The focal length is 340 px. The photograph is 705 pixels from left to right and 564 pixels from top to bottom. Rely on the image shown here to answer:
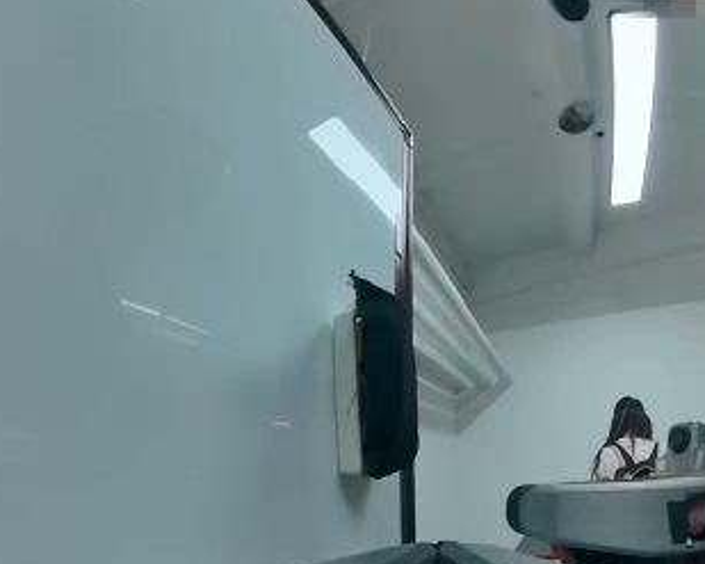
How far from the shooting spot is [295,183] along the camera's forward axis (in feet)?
0.897

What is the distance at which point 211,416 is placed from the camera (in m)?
0.162

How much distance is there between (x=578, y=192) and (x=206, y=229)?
3.293 meters

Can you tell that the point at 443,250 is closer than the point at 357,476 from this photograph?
No

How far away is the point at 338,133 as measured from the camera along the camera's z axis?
350mm

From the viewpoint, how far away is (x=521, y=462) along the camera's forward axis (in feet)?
7.805

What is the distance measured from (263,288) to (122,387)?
101mm

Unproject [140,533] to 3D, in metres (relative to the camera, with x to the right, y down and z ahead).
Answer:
(-0.095, 0.094, 0.112)

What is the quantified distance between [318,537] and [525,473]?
9.606 ft

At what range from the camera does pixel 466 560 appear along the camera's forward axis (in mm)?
70

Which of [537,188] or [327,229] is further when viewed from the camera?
[537,188]

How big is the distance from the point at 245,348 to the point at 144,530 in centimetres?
10.4

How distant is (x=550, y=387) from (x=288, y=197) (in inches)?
121.10

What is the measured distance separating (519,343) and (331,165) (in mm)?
3194

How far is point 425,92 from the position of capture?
226.2 centimetres

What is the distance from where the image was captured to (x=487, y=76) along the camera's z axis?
2.097 metres

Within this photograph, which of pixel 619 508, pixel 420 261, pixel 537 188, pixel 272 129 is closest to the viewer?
pixel 619 508

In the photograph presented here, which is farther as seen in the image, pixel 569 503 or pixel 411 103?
pixel 411 103

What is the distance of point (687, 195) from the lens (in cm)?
235.4

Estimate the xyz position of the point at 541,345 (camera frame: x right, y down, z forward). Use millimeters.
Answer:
(1751, 531, 2855)

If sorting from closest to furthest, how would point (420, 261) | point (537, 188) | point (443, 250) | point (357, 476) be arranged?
1. point (357, 476)
2. point (420, 261)
3. point (537, 188)
4. point (443, 250)

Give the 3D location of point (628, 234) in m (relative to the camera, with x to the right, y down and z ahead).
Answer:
(2.734, -0.673, 2.904)

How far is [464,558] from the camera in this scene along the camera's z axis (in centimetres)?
7.1
